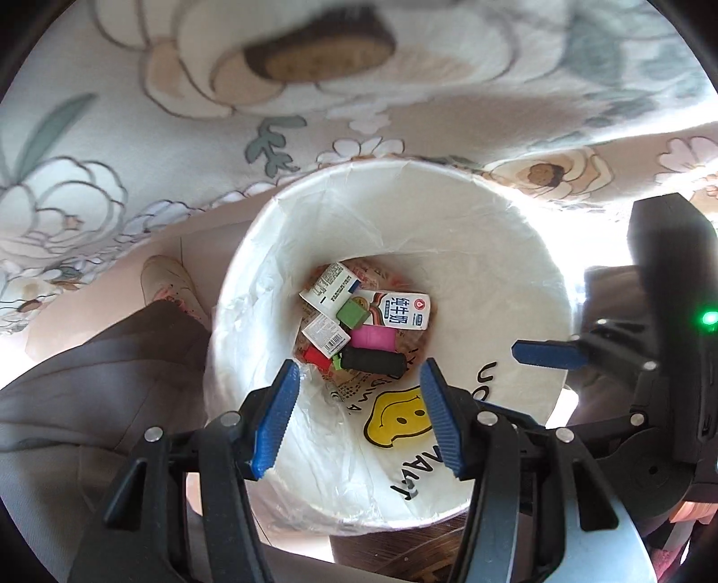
what is distance between point (266, 142) and point (209, 185)
Answer in meters. Leave out the unit.
0.033
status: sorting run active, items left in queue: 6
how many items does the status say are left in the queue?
6 items
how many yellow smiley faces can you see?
just one
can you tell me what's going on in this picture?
a black gripper with blue tips is held over a white lined bin with a few small boxes and colorful blocks in it, next to some flowered fabric.
Distance from camera to point (266, 142) minus distance to point (464, 456): what is it? Answer in meters. Leave out the unit.
0.032
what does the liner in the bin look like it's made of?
thin clear plastic
Not the pixel distance, the real one: how far is point (169, 194) from the bin liner at (530, 269)? Answer in meters. Leave out the unit.
0.236
How far does the bin liner at (530, 269) lie from the point of view of this shot? Answer in meters. Leave out the unit.
0.189
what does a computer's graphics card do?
it handles drawing images and video so they can show up on the screen.
